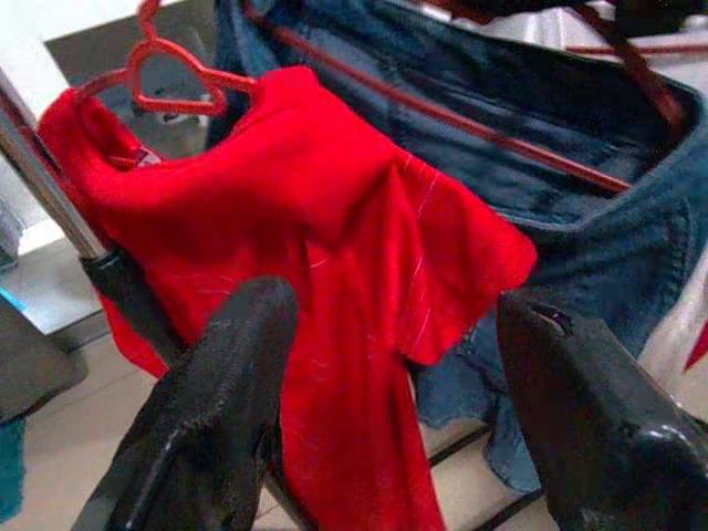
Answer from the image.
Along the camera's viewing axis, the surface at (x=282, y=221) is twenty-four centimetres out.
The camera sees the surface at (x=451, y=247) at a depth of twenty-three centimetres.
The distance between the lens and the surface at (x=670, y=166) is twenty-one centimetres.
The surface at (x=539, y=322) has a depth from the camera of eight centimetres.
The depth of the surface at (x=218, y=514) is six centimetres.
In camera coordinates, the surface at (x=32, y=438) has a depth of one hundred four centimetres.
